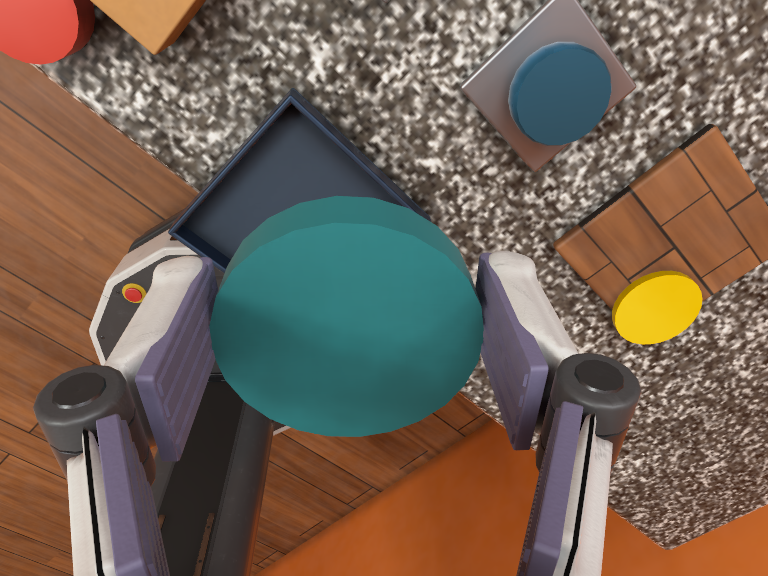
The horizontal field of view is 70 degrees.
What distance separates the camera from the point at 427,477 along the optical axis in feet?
5.893

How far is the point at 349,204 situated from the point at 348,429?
0.065 meters

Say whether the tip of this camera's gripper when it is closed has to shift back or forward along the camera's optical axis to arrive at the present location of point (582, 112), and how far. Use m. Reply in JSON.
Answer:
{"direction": "forward", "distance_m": 0.262}

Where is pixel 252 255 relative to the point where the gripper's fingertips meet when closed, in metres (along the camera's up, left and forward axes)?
(0.014, 0.020, -0.015)

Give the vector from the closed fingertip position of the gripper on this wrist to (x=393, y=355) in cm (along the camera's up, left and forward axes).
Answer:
(-1.0, -1.1, 0.3)

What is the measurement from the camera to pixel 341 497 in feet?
6.326

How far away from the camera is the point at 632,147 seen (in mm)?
459

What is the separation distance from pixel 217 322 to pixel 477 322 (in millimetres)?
63

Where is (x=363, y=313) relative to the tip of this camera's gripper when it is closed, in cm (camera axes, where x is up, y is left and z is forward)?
(0.1, -0.4, -0.5)

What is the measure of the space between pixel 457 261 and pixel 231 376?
65 millimetres

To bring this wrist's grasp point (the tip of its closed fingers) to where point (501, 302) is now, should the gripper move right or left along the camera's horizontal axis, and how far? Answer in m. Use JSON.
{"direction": "right", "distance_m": 0.035}

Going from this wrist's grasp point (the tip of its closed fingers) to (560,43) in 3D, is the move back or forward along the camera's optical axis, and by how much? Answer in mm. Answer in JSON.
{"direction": "forward", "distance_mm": 246}

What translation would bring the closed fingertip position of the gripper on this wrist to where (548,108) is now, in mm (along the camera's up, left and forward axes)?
(137, -128, 260)

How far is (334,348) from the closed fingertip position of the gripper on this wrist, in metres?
0.009

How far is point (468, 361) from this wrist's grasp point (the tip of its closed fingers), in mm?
34

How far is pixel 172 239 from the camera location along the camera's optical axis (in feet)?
3.572

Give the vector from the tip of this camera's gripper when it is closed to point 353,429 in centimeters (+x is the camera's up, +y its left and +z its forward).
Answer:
(-3.3, 0.0, 1.7)

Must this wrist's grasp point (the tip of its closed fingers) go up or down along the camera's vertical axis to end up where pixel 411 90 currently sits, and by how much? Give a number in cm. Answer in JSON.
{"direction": "up", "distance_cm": 16.1}

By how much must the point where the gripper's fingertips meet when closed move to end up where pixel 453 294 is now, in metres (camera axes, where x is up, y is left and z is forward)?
(0.005, -0.025, -0.007)

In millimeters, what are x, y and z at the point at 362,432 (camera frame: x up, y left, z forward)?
(-41, 6, 154)
